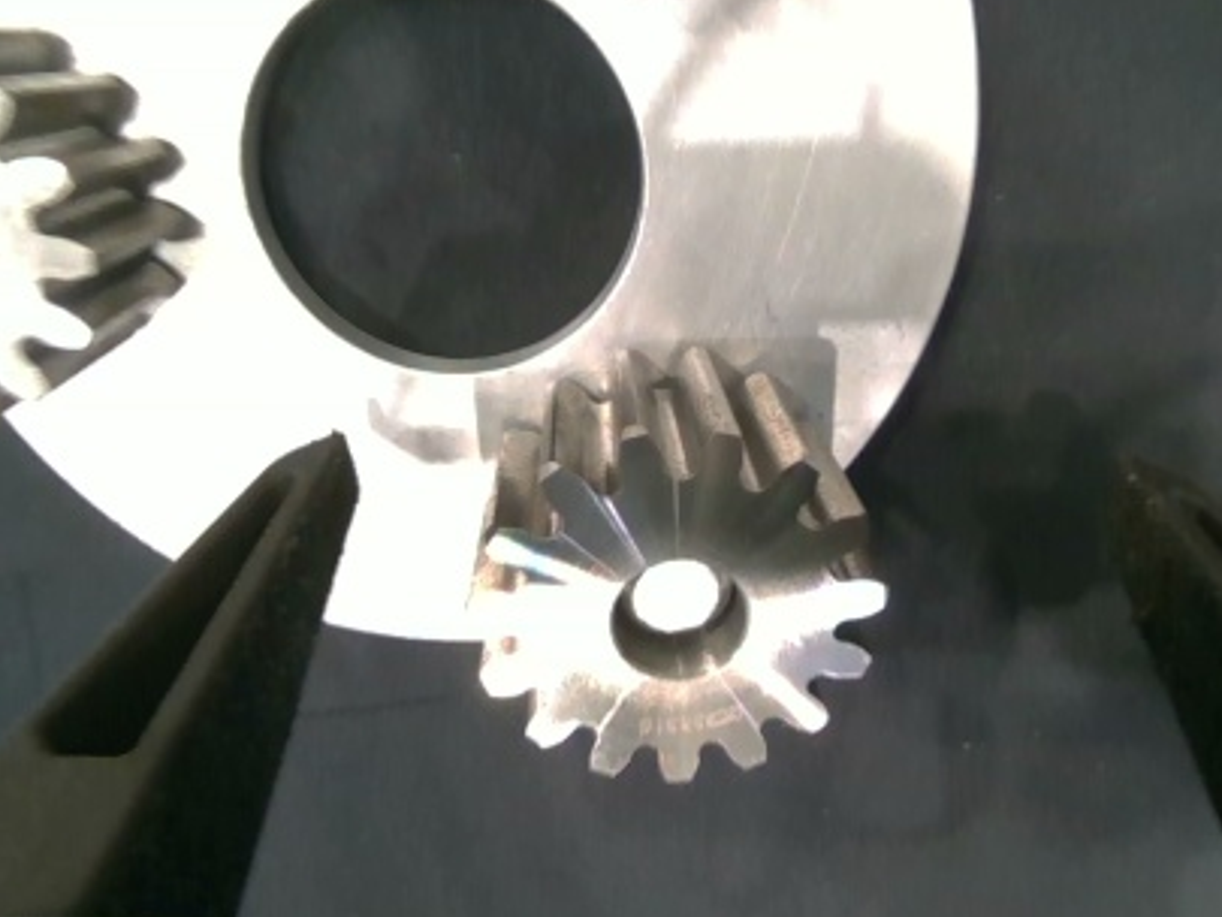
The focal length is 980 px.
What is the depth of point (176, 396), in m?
0.133
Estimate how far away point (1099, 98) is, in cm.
13.4
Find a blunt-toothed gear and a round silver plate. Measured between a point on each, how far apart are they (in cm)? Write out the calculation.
Blunt-toothed gear: pixel (671, 580), depth ≈ 11.6 cm
Round silver plate: pixel (792, 67), depth ≈ 12.5 cm
Offset in the image plane ≈ 6.7 cm
Depth offset = 12.5 - 11.6 = 0.9 cm
Straight-line distance = √(offset in the image plane² + depth offset²) = √(6.7² + 0.9²) = 6.8 cm
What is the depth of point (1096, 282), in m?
0.146
